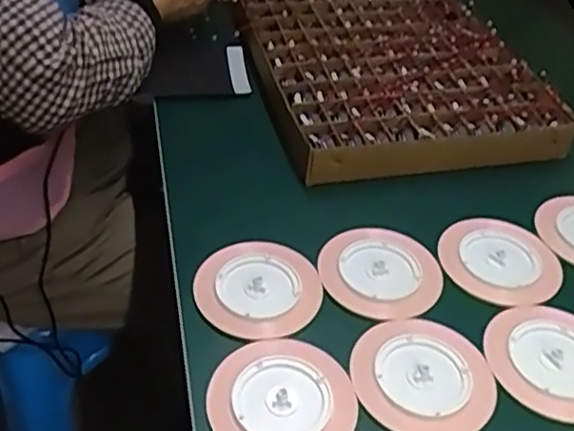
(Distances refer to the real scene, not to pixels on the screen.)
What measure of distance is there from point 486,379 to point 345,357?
0.336 ft

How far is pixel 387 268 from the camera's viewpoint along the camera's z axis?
570 millimetres

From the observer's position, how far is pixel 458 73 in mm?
767

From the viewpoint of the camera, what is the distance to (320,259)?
0.57m

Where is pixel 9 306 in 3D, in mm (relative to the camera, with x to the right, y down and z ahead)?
(-338, 111, 809)

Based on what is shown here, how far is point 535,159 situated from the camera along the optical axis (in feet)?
2.28

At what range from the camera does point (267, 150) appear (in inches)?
27.10

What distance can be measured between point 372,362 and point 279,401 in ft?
0.25

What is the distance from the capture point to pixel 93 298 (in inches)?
31.35

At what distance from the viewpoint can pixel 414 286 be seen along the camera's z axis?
1.837ft

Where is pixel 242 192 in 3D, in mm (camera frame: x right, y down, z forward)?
(-44, -23, 661)

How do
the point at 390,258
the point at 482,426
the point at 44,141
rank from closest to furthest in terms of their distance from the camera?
the point at 482,426, the point at 390,258, the point at 44,141

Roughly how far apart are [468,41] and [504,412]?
50.4 cm

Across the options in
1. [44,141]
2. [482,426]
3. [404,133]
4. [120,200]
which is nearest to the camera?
[482,426]

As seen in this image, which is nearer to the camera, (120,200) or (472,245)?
(472,245)

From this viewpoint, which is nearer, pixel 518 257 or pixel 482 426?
pixel 482 426

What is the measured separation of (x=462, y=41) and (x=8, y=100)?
1.756 ft

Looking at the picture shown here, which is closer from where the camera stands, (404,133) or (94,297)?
(404,133)

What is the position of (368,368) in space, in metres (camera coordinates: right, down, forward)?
(0.059, 0.110, 0.490)

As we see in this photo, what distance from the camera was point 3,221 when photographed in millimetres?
734

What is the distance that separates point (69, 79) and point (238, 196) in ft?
0.64

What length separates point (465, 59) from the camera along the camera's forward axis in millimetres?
794

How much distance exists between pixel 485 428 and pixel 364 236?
0.635 feet
